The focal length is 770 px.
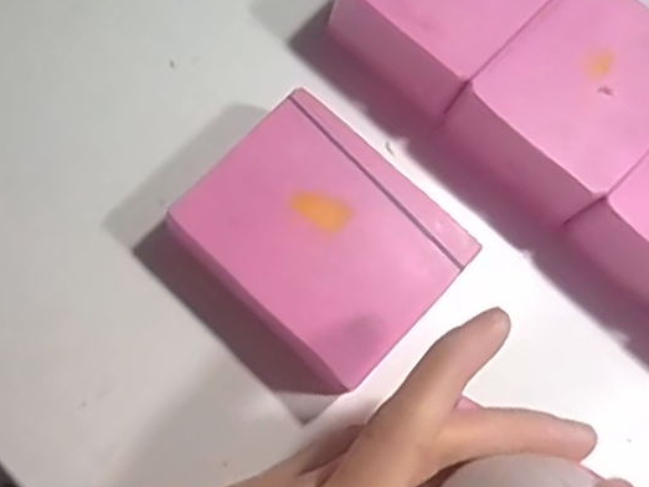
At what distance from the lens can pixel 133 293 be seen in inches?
10.43

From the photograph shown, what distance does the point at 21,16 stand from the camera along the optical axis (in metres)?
0.286

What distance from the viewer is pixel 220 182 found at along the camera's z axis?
253mm

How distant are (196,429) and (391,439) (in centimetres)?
7.9

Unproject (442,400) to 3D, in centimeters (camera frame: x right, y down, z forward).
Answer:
(2.9, 4.0, 20.7)

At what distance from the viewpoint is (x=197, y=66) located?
0.292 m

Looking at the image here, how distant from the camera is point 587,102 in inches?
10.74

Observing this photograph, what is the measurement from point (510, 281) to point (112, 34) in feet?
0.572

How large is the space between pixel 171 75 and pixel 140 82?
12 mm

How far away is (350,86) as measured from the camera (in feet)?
0.964

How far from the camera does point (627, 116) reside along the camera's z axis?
0.895 feet

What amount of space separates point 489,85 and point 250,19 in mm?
96

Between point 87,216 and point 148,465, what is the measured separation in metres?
0.090

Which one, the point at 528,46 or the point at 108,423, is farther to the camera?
the point at 528,46

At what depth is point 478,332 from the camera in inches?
8.42

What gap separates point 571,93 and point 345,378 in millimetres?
121

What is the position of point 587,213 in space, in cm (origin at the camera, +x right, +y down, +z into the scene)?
(8.5, -1.0, 27.5)

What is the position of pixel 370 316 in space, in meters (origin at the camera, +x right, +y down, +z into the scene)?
(0.013, 0.023, 0.252)

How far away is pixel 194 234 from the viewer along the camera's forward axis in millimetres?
245
